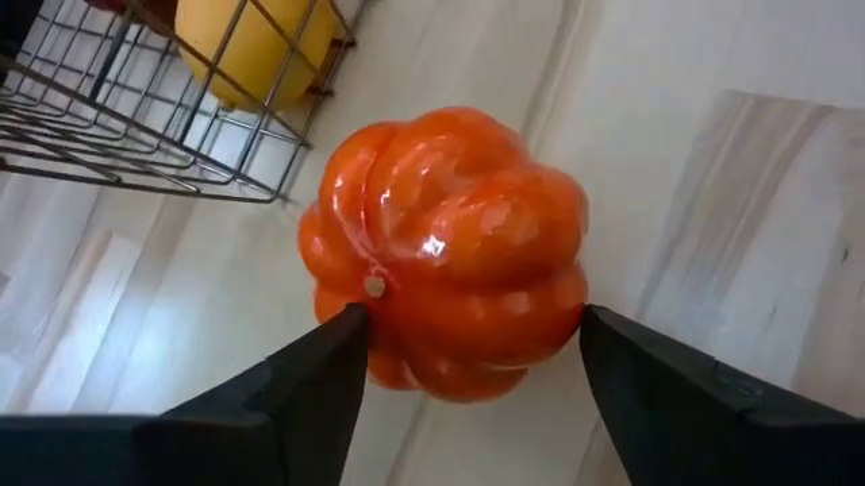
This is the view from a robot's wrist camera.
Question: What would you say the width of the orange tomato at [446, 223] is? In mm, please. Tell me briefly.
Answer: I'd estimate 68 mm.

